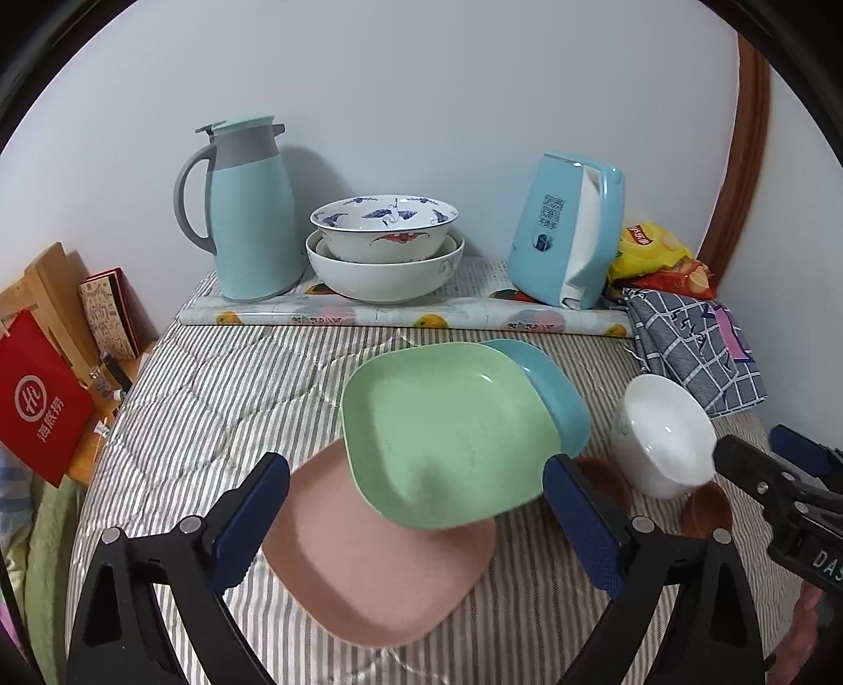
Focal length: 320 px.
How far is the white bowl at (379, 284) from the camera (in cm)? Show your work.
Actual span ≈ 16.1 cm
Opposite edges: (313, 268), (458, 264)
Apparent span = √((458 - 313)² + (268 - 264)²) = 145 px
Distance = focal length · actual span / apparent span = 320 · 16.1 / 145 = 35.5 cm
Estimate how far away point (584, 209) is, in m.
0.305
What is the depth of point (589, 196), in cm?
29.1
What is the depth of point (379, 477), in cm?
20.4
